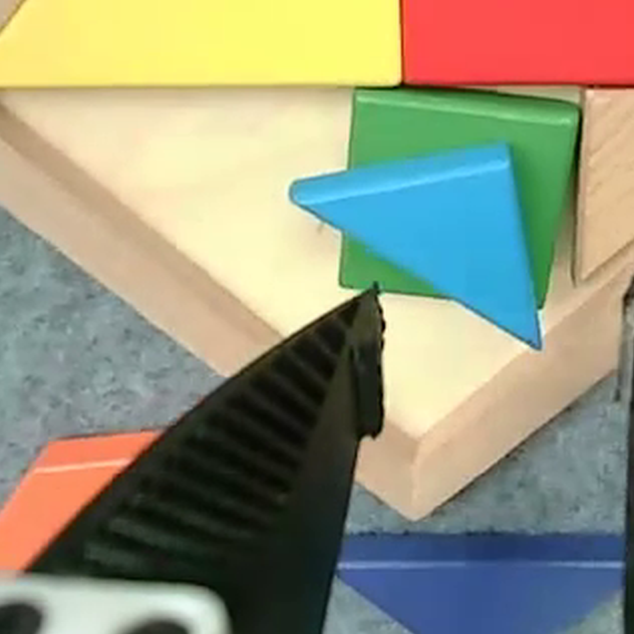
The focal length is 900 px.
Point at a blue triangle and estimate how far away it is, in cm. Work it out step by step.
Position in the image: (484, 596)
Edge pixels: (368, 599), (608, 599)
Size in the image = 608 - 368 = 240 px
True size ≈ 4.8 cm
Depth = focal length * true size / size in the image = 900 * 4.8 / 240 = 18.0 cm
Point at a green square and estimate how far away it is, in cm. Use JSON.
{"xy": [400, 123], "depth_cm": 14.1}
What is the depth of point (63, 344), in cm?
17.2
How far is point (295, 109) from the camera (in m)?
0.150
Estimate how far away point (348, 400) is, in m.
0.115
